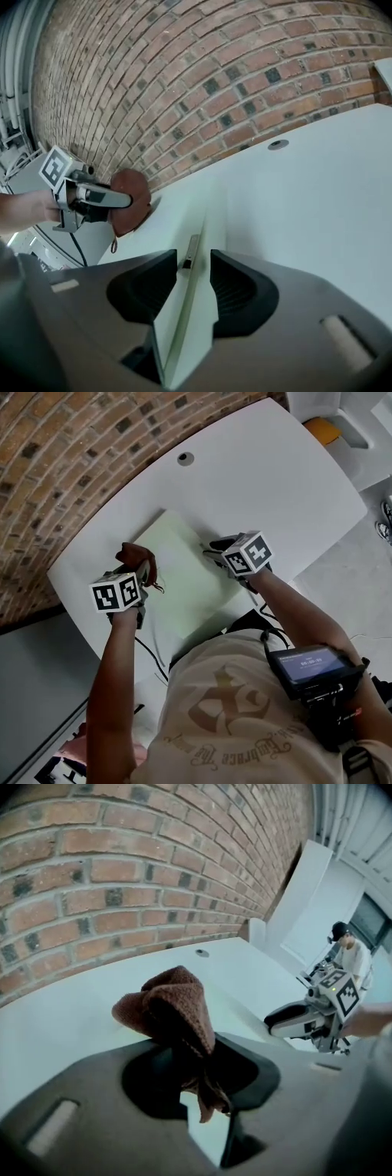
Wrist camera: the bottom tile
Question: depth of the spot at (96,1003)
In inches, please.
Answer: 7.9

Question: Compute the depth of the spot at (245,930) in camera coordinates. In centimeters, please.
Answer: 77.2

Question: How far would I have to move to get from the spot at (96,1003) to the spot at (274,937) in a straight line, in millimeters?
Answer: 1397

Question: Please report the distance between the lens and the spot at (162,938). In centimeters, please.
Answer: 37.6

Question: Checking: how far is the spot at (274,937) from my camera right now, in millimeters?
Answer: 1016

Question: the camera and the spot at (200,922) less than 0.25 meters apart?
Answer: No.

